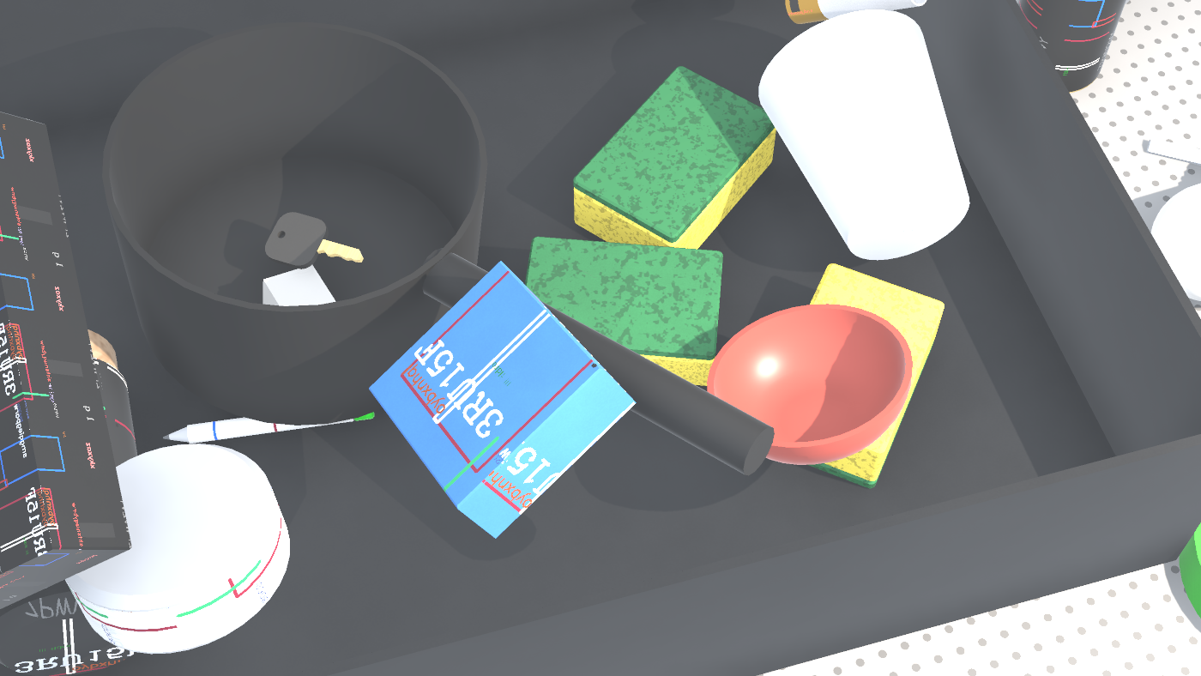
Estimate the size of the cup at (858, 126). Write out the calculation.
True size: about 11.8 cm
Edges: (828, 20), (895, 258)
Size in the image = sqrt((895 - 828)^2 + (258 - 20)^2) = 247 px
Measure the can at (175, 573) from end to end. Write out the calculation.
True size: about 8.6 cm
Edges: (140, 652), (232, 449)
Size in the image = sqrt((232 - 140)^2 + (652 - 449)^2) = 223 px
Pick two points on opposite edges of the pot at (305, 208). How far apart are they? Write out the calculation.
True size: about 19.2 cm
Edges: (255, 26), (363, 415)
Size in the image = sqrt((363 - 255)^2 + (415 - 26)^2) = 404 px
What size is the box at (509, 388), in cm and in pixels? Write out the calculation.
True size: about 7.7 cm
Edges: (427, 468), (568, 331)
Size in the image = sqrt((568 - 427)^2 + (468 - 331)^2) = 197 px
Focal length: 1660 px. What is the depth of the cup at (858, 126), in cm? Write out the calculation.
Distance = focal length * true size / size in the image = 1660 * 11.8 / 247 = 79.3 cm
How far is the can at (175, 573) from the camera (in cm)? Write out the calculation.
Distance = focal length * true size / size in the image = 1660 * 8.6 / 223 = 64.0 cm
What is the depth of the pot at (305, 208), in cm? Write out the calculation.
Distance = focal length * true size / size in the image = 1660 * 19.2 / 404 = 78.9 cm
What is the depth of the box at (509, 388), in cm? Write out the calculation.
Distance = focal length * true size / size in the image = 1660 * 7.7 / 197 = 64.9 cm
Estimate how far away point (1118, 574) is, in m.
0.746
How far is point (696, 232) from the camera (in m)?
0.827
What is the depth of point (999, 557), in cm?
68.7
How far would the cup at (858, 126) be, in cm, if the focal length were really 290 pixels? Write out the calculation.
Distance = focal length * true size / size in the image = 290 * 11.8 / 247 = 13.9 cm
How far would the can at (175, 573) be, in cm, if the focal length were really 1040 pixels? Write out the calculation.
Distance = focal length * true size / size in the image = 1040 * 8.6 / 223 = 40.1 cm
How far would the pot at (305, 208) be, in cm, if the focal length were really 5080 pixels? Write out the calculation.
Distance = focal length * true size / size in the image = 5080 * 19.2 / 404 = 241.4 cm
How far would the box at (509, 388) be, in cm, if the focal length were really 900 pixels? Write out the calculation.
Distance = focal length * true size / size in the image = 900 * 7.7 / 197 = 35.2 cm
